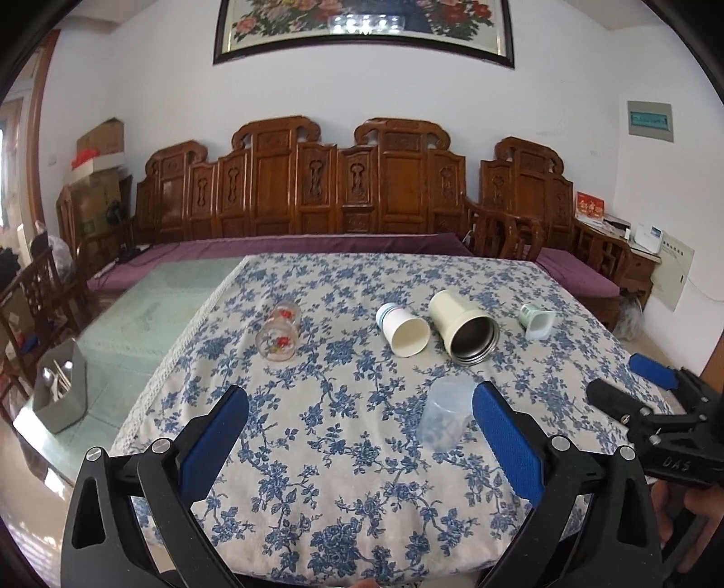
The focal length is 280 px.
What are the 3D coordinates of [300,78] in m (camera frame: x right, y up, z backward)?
(-0.345, 1.290, -1.141)

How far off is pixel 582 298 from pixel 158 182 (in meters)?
2.45

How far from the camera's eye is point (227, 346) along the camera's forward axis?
45.8 centimetres

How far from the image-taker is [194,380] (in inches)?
14.61

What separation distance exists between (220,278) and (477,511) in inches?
30.49

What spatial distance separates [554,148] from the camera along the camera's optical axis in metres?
1.25

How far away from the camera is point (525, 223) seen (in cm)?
94.6

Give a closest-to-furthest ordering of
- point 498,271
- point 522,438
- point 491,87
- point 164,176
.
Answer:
1. point 522,438
2. point 498,271
3. point 491,87
4. point 164,176

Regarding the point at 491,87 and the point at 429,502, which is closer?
the point at 429,502

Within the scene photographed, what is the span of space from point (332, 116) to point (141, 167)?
1381 mm

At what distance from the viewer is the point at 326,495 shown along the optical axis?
0.25 metres

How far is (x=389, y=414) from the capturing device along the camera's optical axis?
13.73 inches

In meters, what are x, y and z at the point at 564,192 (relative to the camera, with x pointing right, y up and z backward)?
(1.293, 0.738, -1.316)

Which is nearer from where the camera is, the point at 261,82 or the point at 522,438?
the point at 522,438

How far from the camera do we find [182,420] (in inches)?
12.03

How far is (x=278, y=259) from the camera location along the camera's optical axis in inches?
31.57

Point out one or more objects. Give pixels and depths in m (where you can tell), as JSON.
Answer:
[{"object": "paper cup", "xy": [402, 327], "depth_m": 0.426}, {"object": "cream steel-lined tumbler", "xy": [461, 326]}, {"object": "translucent plastic cup", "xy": [446, 414], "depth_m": 0.260}, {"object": "flower-printed glass", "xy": [281, 332]}, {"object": "blue-flowered tablecloth", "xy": [343, 452], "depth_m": 0.295}, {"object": "small green-and-white cup", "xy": [535, 320], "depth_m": 0.473}]

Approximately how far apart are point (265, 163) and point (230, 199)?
28.9cm
